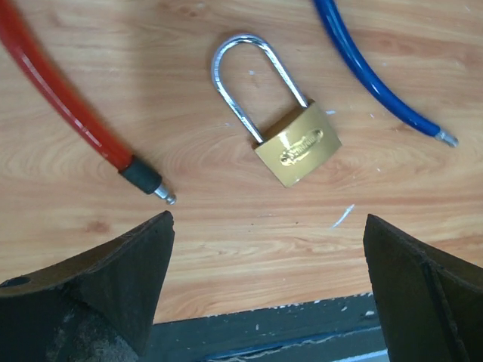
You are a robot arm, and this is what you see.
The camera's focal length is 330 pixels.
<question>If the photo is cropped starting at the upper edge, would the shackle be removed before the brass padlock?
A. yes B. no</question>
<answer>A. yes</answer>
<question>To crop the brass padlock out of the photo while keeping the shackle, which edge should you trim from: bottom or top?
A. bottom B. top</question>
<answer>A. bottom</answer>
